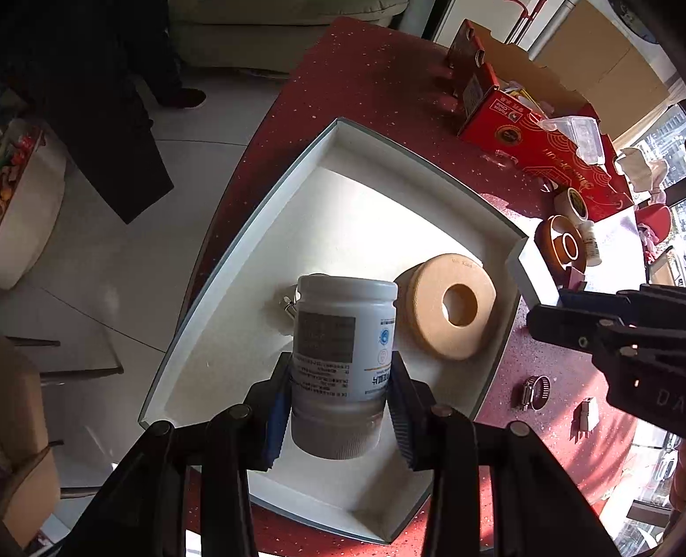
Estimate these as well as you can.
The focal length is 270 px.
Input: Tell me how far into the scene the white tray near (258, 238) sits, measured from the camera. Report lengths in inches. Digits only.
Output: 7.8
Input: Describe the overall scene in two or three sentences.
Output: A black gripper holds a white bottle over a shallow, light-coloured tray on a speckled red table. A round tan object with a hole in it also sits in the tray, while a red box and various small items are spread around the table. A pale tiled floor, a chair and part of a person in dark clothing are visible to the left.
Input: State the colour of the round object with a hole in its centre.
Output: The round object is tan.
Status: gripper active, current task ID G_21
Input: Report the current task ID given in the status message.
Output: The current task ID is G_21.
Input: I want to know how far the white pill bottle near (343, 343) is from the camera. Report lengths in inches. Digits only.
Output: 3.4
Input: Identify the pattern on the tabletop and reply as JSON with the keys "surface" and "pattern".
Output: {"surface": "tabletop", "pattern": "speckled"}
